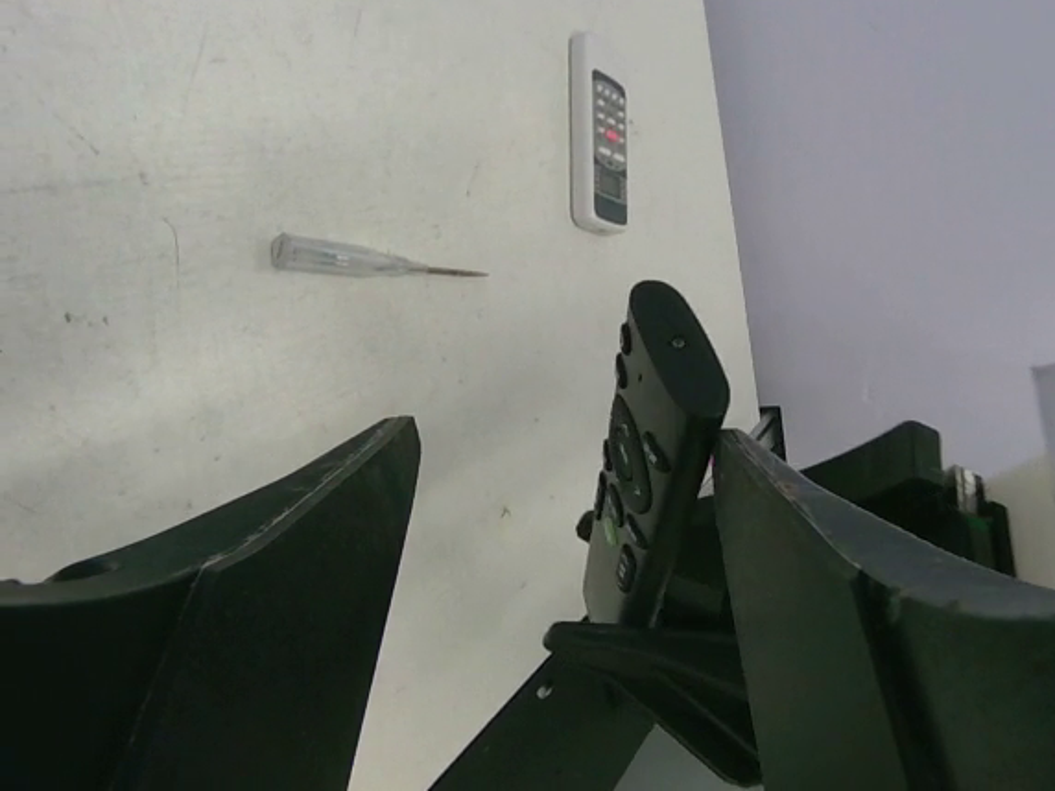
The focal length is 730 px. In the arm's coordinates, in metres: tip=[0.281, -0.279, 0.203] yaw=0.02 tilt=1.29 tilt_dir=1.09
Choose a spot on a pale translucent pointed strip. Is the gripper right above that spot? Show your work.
Pale translucent pointed strip: at (369, 257)
Spot straight below the gripper: (113, 435)
Gap right in the picture ≈ 0.097 m
Gap up in the picture ≈ 0.082 m
Picture right, in the arm's axes = (cos(yaw), sin(yaw)) = (cos(0.02), sin(0.02)) = (1.000, 0.020)
Picture up, in the arm's axes = (-sin(yaw), cos(yaw)) = (-0.020, 1.000)
Move = gap right × picture right + gap up × picture up = 0.097 × (1.000, 0.020) + 0.082 × (-0.020, 1.000) = (0.095, 0.084) m
Target = tip + move = (0.281, -0.279) + (0.095, 0.084) = (0.376, -0.195) m
Length of the move = √(0.095² + 0.084²) = 0.127 m
Lined up (within 0.02 m)? 0.127 ≥ 0.02, so no
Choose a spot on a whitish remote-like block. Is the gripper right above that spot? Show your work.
Whitish remote-like block: at (598, 131)
Spot straight below the gripper: (113, 435)
Gap right in the picture ≈ 0.275 m
Gap up in the picture ≈ 0.208 m
Picture right, in the arm's axes = (cos(yaw), sin(yaw)) = (cos(0.02), sin(0.02)) = (1.000, 0.020)
Picture up, in the arm's axes = (-sin(yaw), cos(yaw)) = (-0.020, 1.000)
Move = gap right × picture right + gap up × picture up = 0.275 × (1.000, 0.020) + 0.208 × (-0.020, 1.000) = (0.271, 0.213) m
Target = tip + move = (0.281, -0.279) + (0.271, 0.213) = (0.552, -0.066) m
Length of the move = √(0.271² + 0.213²) = 0.345 m
Lined up (within 0.02 m)? 0.345 ≥ 0.02, so no
